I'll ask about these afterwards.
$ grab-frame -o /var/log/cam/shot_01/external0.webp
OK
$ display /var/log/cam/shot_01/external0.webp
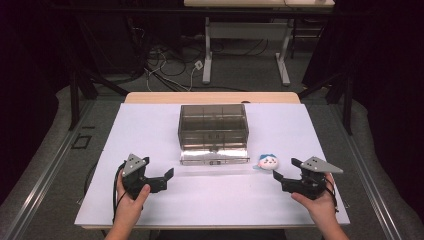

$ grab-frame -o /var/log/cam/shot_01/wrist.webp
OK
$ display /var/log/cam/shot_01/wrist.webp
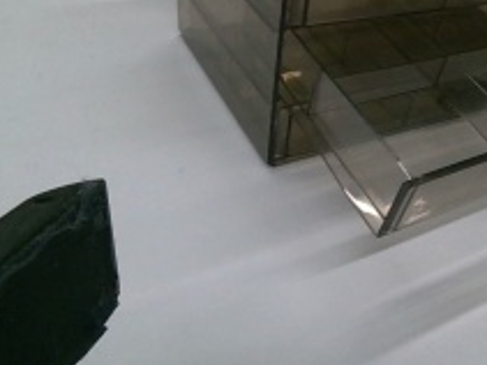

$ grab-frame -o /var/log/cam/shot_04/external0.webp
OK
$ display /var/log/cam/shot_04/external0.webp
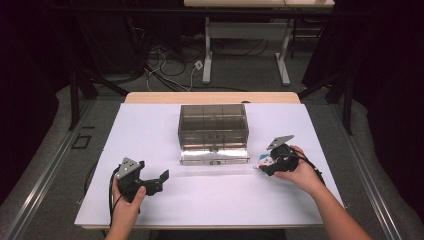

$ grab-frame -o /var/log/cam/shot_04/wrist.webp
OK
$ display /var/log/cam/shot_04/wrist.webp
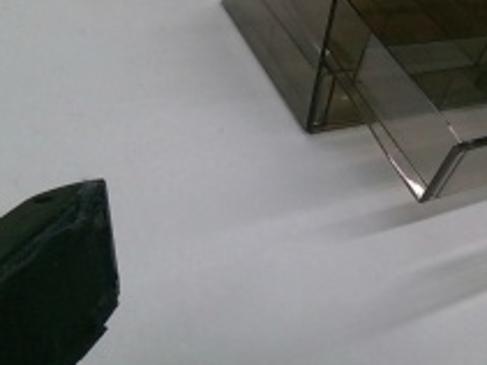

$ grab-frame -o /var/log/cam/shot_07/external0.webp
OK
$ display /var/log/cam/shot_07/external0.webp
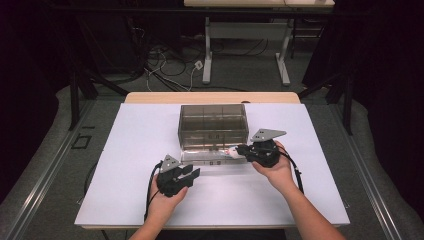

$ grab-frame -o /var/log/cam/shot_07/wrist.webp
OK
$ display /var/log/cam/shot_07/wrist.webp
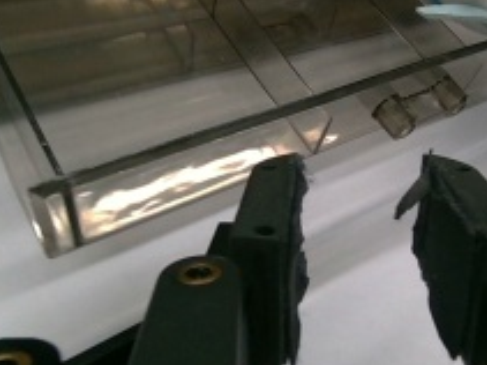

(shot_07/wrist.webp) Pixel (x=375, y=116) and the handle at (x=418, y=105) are 15 millimeters apart.
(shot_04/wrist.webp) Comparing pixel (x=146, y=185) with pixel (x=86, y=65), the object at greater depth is pixel (x=86, y=65).
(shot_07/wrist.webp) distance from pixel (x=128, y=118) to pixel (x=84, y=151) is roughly 21 millimeters
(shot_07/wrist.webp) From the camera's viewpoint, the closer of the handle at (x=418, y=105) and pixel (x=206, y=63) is the handle at (x=418, y=105).
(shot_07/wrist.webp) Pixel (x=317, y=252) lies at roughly 167 millimeters from the camera.
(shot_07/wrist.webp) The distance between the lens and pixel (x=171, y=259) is 158 millimeters.
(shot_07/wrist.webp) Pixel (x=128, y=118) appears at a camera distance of 193 millimeters.
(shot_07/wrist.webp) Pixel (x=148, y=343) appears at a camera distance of 61 millimeters.
